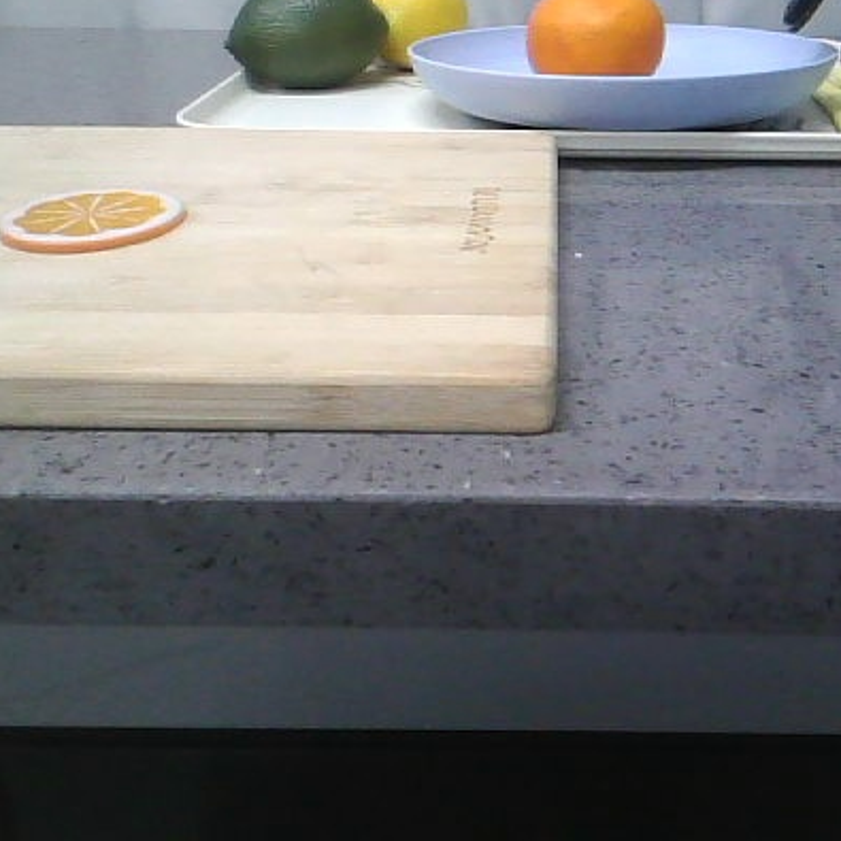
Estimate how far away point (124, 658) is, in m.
0.286
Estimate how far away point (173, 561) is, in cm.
25.0
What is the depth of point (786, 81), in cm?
47.7
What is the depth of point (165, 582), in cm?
25.3
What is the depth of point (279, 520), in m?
0.245
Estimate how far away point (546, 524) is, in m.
0.245
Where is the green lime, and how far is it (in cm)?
(311, 30), 58.5 cm
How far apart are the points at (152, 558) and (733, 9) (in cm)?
68.8
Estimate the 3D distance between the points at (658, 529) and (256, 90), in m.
0.450
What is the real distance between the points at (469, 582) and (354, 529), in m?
0.031
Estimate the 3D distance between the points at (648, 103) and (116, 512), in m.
0.293
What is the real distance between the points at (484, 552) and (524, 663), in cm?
5.4
